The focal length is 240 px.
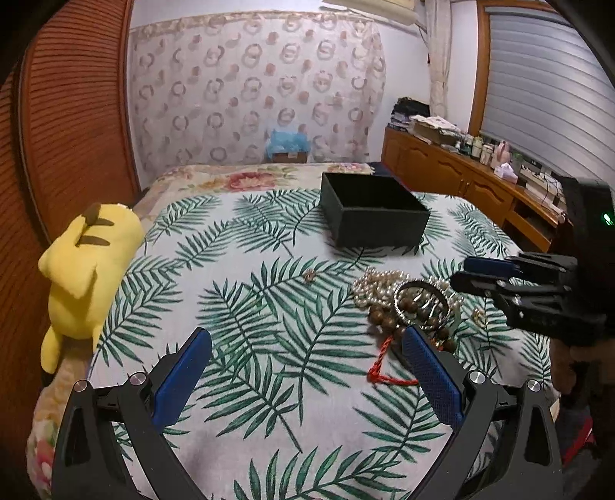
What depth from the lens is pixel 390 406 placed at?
153 mm

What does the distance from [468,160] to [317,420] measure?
6.047 ft

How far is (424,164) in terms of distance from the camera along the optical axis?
1637 mm

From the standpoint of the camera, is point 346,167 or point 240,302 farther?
point 346,167

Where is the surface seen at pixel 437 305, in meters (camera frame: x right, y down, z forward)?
(0.132, 0.044, 0.212)

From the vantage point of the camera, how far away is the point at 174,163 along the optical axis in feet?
5.899

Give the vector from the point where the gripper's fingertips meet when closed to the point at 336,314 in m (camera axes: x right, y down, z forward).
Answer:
(0.029, 0.016, 0.095)

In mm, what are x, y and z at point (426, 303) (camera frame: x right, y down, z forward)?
(121, 43, 217)

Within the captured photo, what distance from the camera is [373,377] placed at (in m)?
0.173

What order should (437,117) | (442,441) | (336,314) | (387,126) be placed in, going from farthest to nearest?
(387,126) > (437,117) > (336,314) > (442,441)

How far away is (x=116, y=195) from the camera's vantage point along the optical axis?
2.674ft

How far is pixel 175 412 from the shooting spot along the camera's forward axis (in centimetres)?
6.4

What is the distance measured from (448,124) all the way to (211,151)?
2.064 metres

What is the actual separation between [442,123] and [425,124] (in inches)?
7.29

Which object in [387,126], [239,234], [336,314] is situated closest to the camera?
[336,314]

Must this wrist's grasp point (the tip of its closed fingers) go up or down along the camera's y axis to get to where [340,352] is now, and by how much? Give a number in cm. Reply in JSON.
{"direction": "down", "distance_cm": 4.4}

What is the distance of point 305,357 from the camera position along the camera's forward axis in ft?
0.617

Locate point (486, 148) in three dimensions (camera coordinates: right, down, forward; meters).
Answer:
(1.341, -0.849, 1.239)

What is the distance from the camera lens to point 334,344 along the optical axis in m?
0.199

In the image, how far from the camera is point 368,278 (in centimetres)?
25.5

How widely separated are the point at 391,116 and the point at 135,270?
2.512m

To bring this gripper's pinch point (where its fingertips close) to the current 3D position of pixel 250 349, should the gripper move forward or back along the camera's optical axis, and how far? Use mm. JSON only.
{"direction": "forward", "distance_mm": 59}

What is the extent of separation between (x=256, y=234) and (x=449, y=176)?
1.648 metres

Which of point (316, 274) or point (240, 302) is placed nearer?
point (240, 302)

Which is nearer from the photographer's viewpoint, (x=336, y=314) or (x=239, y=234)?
(x=336, y=314)

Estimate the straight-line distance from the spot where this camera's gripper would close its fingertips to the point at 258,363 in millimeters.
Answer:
81

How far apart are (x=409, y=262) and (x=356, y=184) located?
163 millimetres
